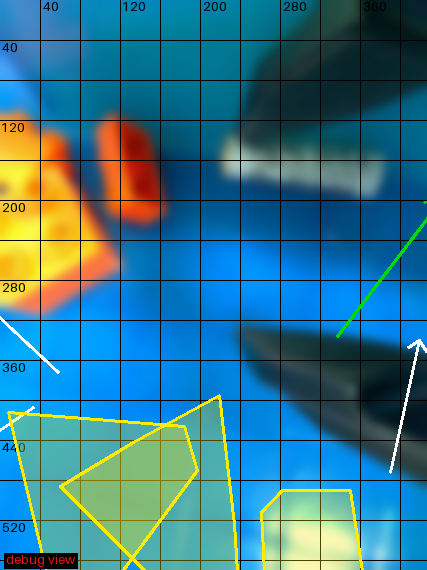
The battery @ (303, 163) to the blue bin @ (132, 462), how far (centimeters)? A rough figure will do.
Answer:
11
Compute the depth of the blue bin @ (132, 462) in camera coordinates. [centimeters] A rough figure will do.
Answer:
11
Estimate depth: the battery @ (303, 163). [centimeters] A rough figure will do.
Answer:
11
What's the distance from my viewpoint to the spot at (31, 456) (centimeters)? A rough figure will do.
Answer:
12
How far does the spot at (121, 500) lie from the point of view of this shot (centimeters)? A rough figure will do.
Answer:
11
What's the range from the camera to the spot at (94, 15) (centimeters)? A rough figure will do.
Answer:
9
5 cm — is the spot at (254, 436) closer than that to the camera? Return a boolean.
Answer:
False
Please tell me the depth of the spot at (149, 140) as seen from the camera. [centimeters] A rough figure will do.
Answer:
12
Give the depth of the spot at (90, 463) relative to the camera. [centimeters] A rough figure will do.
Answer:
12
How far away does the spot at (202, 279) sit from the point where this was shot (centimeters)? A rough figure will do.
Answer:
12
